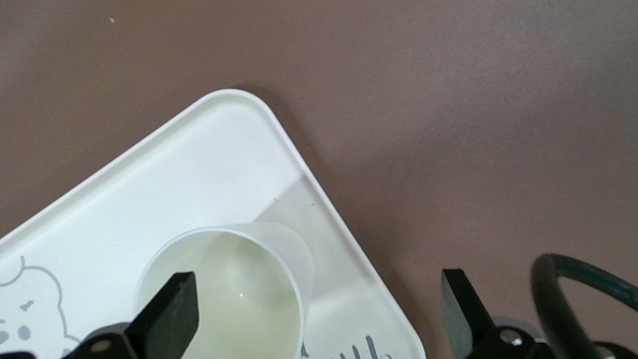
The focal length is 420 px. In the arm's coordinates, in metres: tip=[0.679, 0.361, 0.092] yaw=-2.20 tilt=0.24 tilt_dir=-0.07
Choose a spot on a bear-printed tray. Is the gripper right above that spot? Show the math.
Bear-printed tray: pixel (161, 177)
Spot straight below the gripper: (346, 236)
Gap right in the image ~ -0.119 m
Gap up in the image ~ 0.036 m
Image right, in the arm's axes = (cos(yaw), sin(yaw)) = (cos(-2.20), sin(-2.20)) = (-0.589, -0.808)
Image up, in the arm's axes = (-sin(yaw), cos(yaw)) = (0.808, -0.589)
Move = gap right * image right + gap up * image up = -0.119 * (-0.589, -0.808) + 0.036 * (0.808, -0.589) = (0.099, 0.075) m
New position = tip + move = (0.679, 0.361) + (0.099, 0.075) = (0.778, 0.436) m
Length of the move = sqrt(0.099**2 + 0.075**2) = 0.124 m
Lined up (within 0.02 m)? 0.124 >= 0.02, so no
